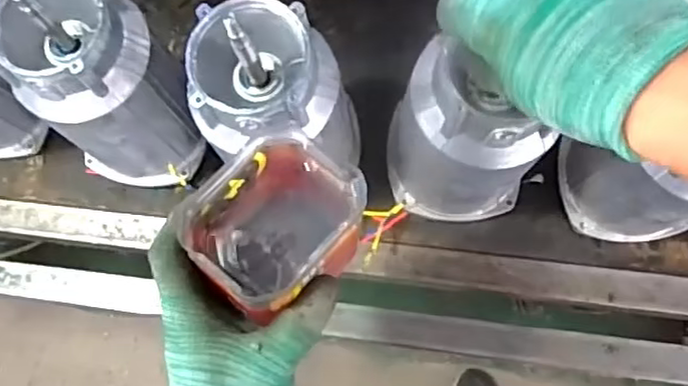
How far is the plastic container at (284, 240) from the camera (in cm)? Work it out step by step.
Edge pixels: (220, 294), (358, 170)
Actual size ≈ 10.8 cm
Apparent size = √((358 - 220)² + (294 - 170)²) = 186 px
Focal length ≈ 640 px
Distance = focal length · actual size / apparent size = 640 · 10.8 / 186 = 37.2 cm
